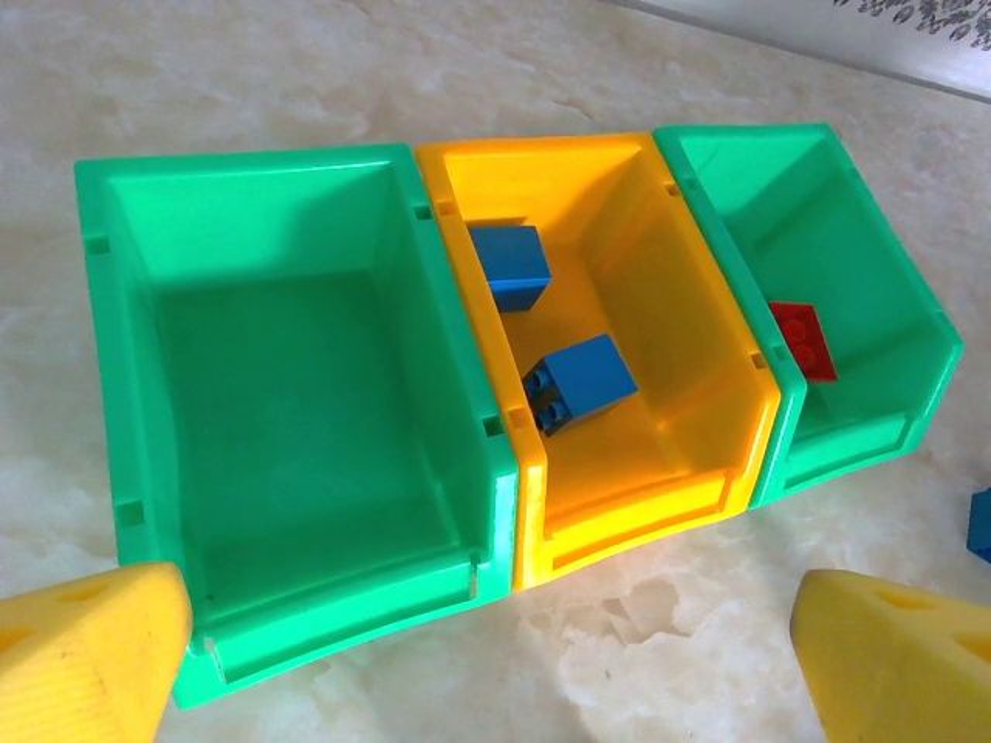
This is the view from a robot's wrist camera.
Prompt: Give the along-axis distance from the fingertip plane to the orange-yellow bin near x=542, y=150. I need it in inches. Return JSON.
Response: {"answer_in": 8.4}

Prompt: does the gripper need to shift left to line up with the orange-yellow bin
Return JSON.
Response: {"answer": false}

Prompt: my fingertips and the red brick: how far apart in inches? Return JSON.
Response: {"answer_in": 12.2}

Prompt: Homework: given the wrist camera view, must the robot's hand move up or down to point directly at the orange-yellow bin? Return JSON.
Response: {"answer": "up"}

